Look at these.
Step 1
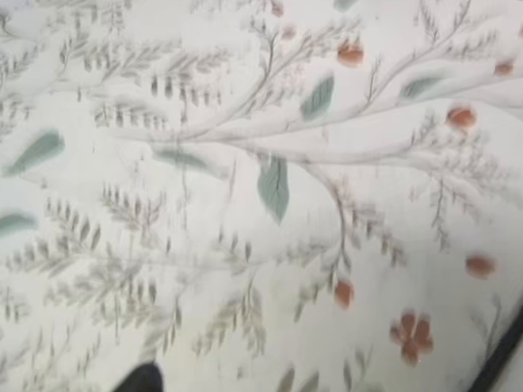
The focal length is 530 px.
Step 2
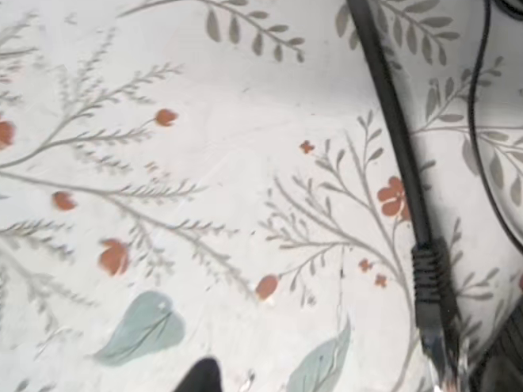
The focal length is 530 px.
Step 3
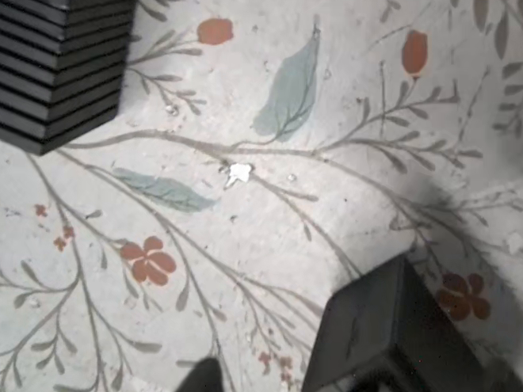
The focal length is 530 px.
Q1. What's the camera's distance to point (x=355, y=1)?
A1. 11.7 cm

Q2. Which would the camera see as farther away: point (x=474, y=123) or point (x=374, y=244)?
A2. point (x=374, y=244)

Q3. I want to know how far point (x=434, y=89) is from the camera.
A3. 12.0 cm

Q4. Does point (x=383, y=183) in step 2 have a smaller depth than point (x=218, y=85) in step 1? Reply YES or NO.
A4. YES

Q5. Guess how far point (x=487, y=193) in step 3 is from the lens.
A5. 12.6 cm

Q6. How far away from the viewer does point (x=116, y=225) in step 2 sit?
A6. 19.4 cm

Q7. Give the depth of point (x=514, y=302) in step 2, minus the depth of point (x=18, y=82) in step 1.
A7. -16.9 cm

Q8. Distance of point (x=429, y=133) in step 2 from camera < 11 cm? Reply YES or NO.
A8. NO

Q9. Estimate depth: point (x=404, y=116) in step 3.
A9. 12.5 cm

